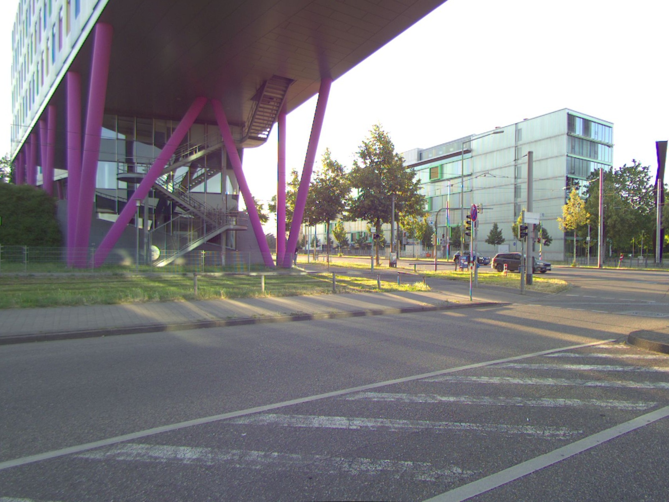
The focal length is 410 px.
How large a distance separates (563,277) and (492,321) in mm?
16361

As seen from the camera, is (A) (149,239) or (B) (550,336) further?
(A) (149,239)

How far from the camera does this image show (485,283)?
19.8 metres

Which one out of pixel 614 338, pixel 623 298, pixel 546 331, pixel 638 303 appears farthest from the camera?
pixel 623 298

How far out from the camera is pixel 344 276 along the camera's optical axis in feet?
72.4

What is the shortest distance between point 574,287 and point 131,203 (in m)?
26.7

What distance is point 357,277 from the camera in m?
22.1

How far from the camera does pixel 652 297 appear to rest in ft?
47.2

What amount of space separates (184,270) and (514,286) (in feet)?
55.9

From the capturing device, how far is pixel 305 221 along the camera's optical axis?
161ft

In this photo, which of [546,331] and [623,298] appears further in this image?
[623,298]

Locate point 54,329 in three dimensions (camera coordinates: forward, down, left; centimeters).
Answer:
(780, 139, 511)

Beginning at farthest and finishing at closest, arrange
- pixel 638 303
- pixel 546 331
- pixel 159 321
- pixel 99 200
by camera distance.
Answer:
1. pixel 99 200
2. pixel 638 303
3. pixel 159 321
4. pixel 546 331

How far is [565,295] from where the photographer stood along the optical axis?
1539 centimetres

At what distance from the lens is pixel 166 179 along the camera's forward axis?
36113 mm

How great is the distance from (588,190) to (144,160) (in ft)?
222

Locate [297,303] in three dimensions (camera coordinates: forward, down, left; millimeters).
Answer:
(11571, 1412, 1034)

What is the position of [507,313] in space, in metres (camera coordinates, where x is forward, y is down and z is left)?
(10.69, 1.58, -4.60)

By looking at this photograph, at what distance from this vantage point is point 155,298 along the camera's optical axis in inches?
465

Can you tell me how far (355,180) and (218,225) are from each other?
14.3 m

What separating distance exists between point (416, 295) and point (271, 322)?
623cm

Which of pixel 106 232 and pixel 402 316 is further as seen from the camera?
pixel 106 232

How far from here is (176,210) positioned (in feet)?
116
